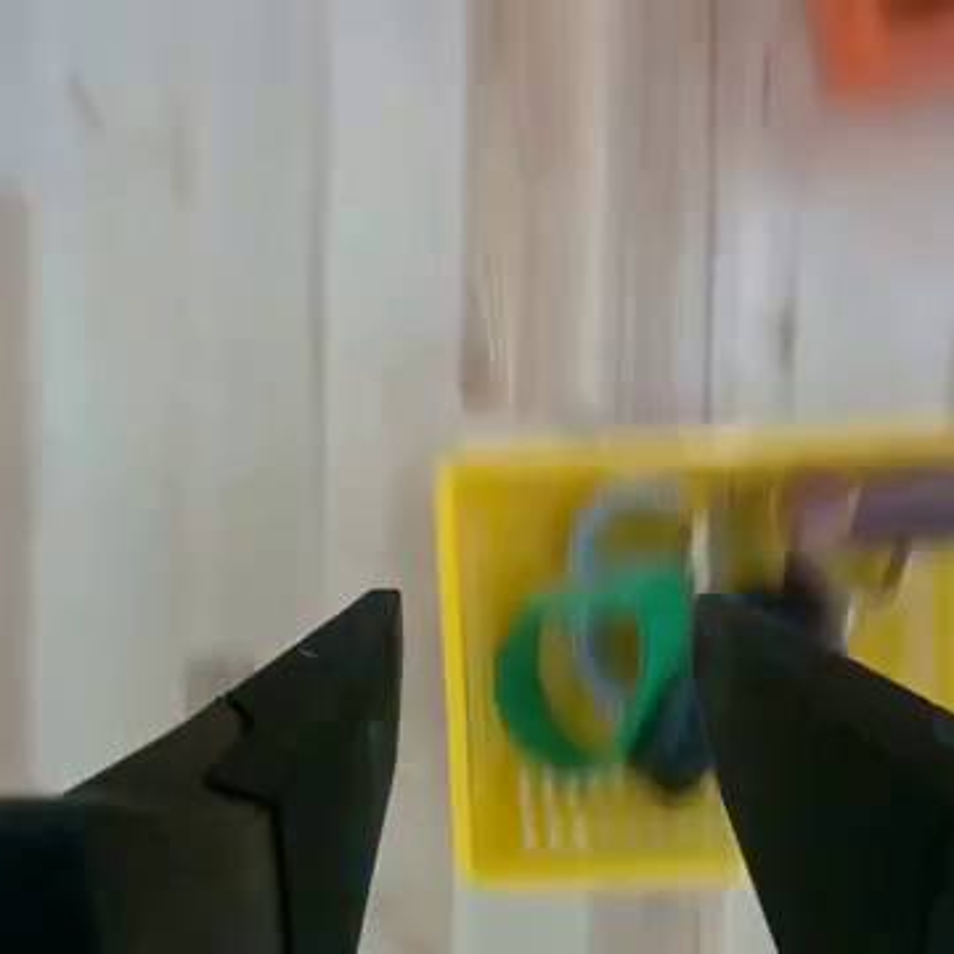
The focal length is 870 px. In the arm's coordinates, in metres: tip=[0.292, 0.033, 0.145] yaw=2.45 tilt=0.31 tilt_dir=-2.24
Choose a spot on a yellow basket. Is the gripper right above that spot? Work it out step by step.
Yellow basket: at (557, 830)
Going straight down, the gripper lands at: (510, 526)
Gap right in the picture ≈ 0.013 m
Gap up in the picture ≈ -0.081 m
Picture right, in the arm's axes = (cos(yaw), sin(yaw)) = (cos(2.45), sin(2.45)) = (-0.770, 0.638)
Picture up, in the arm's axes = (-sin(yaw), cos(yaw)) = (-0.638, -0.770)
Move = gap right · picture right + gap up · picture up = 0.013 · (-0.770, 0.638) + (-0.081) · (-0.638, -0.770) = (0.042, 0.071) m
New position = tip + move = (0.292, 0.033) + (0.042, 0.071) = (0.334, 0.104) m
Distance to move = √(0.042² + 0.071²) = 0.082 m
Lined up (within 0.02 m)? 0.082 ≥ 0.02, so no
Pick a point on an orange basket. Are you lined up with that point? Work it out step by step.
Orange basket: at (899, 43)
Going straight down, the gripper lands at: (510, 526)
Gap right in the picture ≈ 0.114 m
Gap up in the picture ≈ 0.141 m
Picture right, in the arm's axes = (cos(yaw), sin(yaw)) = (cos(2.45), sin(2.45)) = (-0.770, 0.638)
Picture up, in the arm's axes = (-sin(yaw), cos(yaw)) = (-0.638, -0.770)
Move = gap right · picture right + gap up · picture up = 0.114 · (-0.770, 0.638) + 0.141 · (-0.638, -0.770) = (-0.178, -0.036) m
New position = tip + move = (0.292, 0.033) + (-0.178, -0.036) = (0.114, -0.003) m
Distance to move = √((-0.178)² + (-0.036)²) = 0.182 m
Lined up (within 0.02 m)? 0.182 ≥ 0.02, so no
